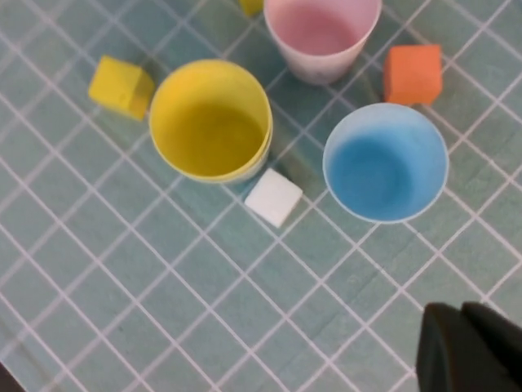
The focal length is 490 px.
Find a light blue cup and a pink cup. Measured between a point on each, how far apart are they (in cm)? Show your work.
Light blue cup: pixel (387, 161), depth ≈ 39.4 cm
Pink cup: pixel (321, 36), depth ≈ 40.7 cm
Offset in the image plane ≈ 11.5 cm
Depth offset = 40.7 - 39.4 = 1.3 cm
Total distance = √(offset in the image plane² + depth offset²) = √(11.5² + 1.3²) = 11.6 cm
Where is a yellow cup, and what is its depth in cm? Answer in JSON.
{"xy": [210, 113], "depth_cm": 37.5}
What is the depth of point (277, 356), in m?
0.401
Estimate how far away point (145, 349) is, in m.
0.412
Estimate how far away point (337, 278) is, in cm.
39.9
